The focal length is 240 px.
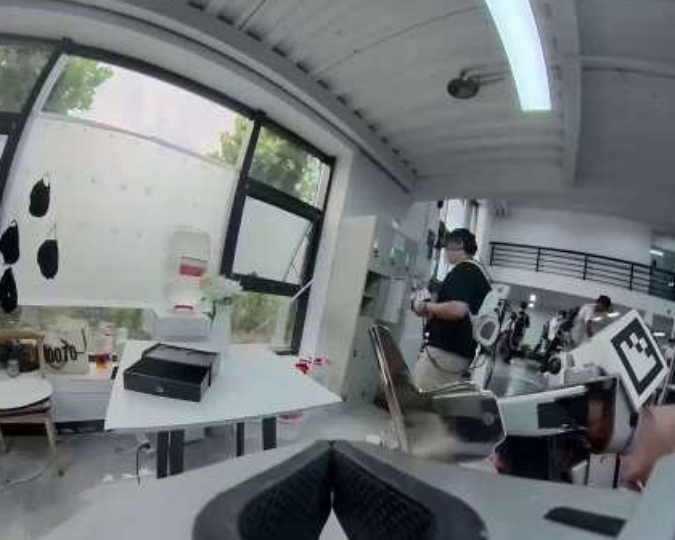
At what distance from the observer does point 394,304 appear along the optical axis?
2.479 m

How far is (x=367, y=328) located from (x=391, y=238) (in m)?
0.894

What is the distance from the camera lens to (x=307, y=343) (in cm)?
240.5

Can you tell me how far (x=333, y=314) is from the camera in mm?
2252

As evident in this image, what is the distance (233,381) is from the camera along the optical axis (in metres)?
0.747

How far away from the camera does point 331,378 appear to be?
82.17 inches

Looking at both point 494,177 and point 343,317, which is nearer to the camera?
point 343,317

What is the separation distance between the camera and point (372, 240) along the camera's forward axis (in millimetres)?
2143

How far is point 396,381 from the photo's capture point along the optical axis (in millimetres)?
165

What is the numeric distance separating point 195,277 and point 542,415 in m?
1.480

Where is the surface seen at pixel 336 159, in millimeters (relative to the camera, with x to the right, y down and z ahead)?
(-3, -1237, 2698)

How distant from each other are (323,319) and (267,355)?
1.224m

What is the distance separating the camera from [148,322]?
159.0 cm

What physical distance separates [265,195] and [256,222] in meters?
0.260

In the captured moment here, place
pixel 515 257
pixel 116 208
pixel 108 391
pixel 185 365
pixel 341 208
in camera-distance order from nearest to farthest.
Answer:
pixel 185 365 → pixel 108 391 → pixel 116 208 → pixel 341 208 → pixel 515 257

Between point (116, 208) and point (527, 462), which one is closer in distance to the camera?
point (527, 462)

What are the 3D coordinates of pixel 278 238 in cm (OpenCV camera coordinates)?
(-57.6, -32.0, 239.9)

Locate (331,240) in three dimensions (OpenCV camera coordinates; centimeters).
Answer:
(-5.6, -30.1, 247.7)

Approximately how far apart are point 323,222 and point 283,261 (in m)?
0.593

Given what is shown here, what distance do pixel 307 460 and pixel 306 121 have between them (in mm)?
2533

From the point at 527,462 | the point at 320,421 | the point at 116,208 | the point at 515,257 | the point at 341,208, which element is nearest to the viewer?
the point at 527,462

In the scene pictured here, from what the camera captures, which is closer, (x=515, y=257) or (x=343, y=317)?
(x=343, y=317)

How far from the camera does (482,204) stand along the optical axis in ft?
23.510
